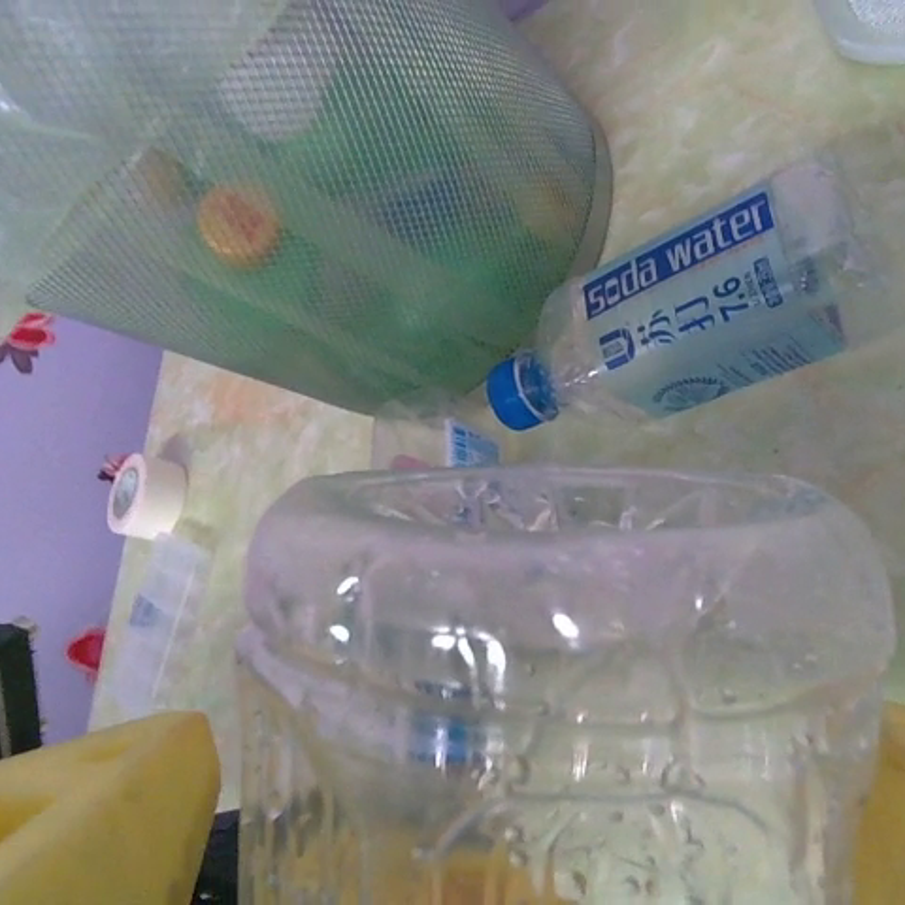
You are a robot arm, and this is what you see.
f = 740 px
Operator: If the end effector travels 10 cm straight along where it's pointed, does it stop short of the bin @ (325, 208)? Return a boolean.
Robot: True
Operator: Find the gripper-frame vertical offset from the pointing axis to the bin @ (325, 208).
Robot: Move the gripper 4.2 cm up.
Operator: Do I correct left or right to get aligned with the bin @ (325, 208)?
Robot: Left, I think.
